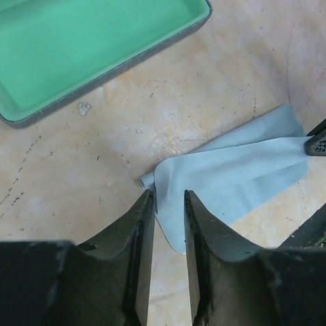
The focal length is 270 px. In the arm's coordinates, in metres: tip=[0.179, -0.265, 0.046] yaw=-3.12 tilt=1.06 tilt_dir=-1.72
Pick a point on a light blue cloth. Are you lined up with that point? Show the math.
Light blue cloth: at (232, 173)
Where the gripper would land, going straight down: (155, 199)
Error right in the picture ≈ 0.055 m
Error up in the picture ≈ 0.019 m
Picture right, in the arm's axes = (cos(yaw), sin(yaw)) = (cos(-3.12), sin(-3.12)) = (-1.000, -0.022)
Picture up, in the arm's axes = (-sin(yaw), cos(yaw)) = (0.022, -1.000)
Move = error right · picture right + error up · picture up = 0.055 · (-1.000, -0.022) + 0.019 · (0.022, -1.000) = (-0.055, -0.020) m
New position = tip + move = (0.179, -0.265) + (-0.055, -0.020) = (0.124, -0.285) m
Length of the move = √((-0.055)² + (-0.020)²) = 0.059 m
Lined up (within 0.02 m)? 0.059 ≥ 0.02, so no
